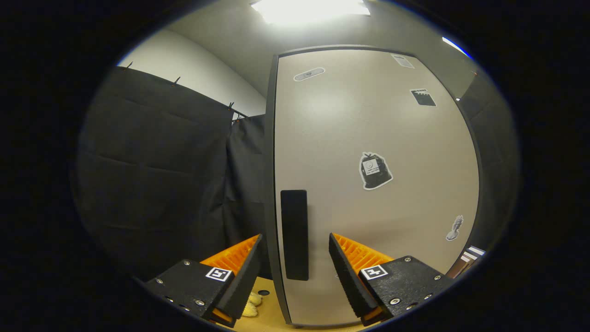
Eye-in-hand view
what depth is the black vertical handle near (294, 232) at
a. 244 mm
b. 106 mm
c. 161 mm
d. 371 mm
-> c
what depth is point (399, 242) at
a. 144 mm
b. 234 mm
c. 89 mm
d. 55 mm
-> a
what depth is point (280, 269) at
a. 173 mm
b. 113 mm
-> a
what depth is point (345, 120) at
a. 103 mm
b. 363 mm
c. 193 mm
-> c
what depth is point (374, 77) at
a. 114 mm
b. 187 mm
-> b
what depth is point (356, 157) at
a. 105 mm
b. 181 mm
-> b
